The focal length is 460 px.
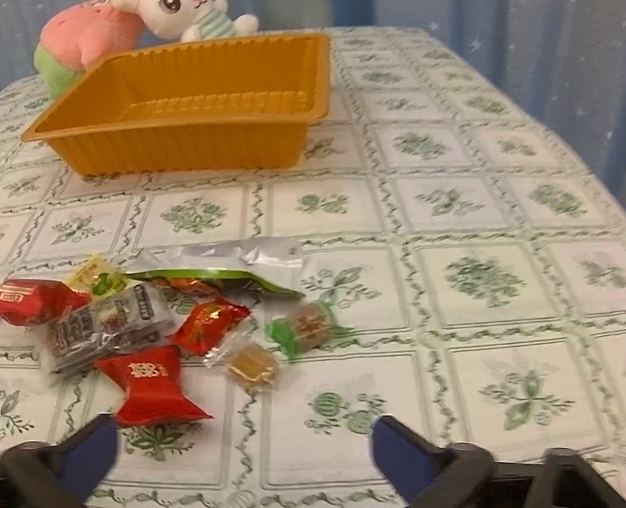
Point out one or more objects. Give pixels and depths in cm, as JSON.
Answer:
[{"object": "red packet", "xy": [152, 385], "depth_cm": 20.3}, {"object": "small amber sweet", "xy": [252, 366], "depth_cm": 22.9}, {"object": "white rabbit", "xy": [183, 9], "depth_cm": 54.0}, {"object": "orange plastic tray", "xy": [183, 142], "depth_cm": 36.1}]

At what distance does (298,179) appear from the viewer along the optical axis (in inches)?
14.79

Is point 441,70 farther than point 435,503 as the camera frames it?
Yes

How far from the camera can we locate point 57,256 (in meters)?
0.320

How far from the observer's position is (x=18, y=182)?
0.414 m

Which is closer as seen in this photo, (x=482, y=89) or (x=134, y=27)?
(x=482, y=89)

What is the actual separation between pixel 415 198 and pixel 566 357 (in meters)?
0.167

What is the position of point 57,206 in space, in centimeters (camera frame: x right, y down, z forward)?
(-22.8, -4.9, 37.4)

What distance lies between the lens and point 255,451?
0.205 metres

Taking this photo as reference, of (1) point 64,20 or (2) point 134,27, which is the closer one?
(1) point 64,20

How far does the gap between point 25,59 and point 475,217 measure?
1.112 metres

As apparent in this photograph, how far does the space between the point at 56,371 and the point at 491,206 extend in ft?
1.064

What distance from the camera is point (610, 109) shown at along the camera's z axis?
0.744 metres

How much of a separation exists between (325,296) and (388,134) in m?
0.217

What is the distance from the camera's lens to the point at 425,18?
77.7cm

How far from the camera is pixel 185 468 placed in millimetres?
197

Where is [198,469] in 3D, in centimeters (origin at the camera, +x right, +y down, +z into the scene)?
(-5.2, 10.2, 19.6)

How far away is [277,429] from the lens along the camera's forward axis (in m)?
0.213
